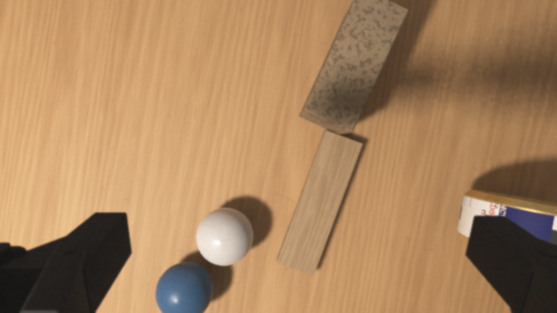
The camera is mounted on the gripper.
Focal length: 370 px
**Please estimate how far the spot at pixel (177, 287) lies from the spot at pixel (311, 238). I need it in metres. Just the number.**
0.099

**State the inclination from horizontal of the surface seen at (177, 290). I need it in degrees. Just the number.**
23

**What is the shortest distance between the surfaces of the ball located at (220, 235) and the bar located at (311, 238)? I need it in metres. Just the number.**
0.023

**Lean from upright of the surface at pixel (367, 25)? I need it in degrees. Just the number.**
90

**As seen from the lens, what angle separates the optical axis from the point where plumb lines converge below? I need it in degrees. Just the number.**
2

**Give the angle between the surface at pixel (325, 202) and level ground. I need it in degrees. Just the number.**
0

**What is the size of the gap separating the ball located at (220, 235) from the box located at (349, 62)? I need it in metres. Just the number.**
0.081

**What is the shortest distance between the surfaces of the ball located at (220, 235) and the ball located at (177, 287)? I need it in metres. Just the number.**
0.009

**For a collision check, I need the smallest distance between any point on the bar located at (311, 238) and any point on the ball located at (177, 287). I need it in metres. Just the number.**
0.048

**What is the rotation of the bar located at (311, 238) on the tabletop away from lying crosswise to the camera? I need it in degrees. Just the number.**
70

